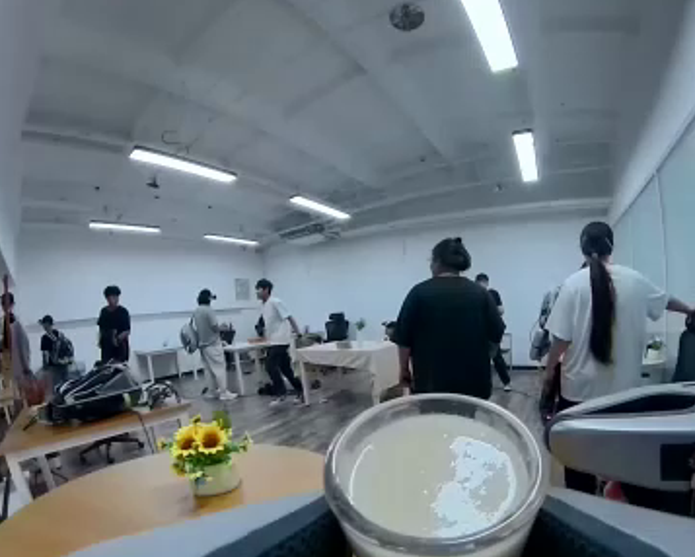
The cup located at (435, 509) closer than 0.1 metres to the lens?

yes

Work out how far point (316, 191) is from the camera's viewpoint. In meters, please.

around 5.81 metres

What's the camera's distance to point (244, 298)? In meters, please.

around 6.94 metres

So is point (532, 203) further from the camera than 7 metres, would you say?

no

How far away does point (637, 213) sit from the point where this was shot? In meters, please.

around 2.26 metres

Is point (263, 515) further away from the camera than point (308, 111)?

no

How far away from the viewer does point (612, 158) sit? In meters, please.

around 3.09 metres

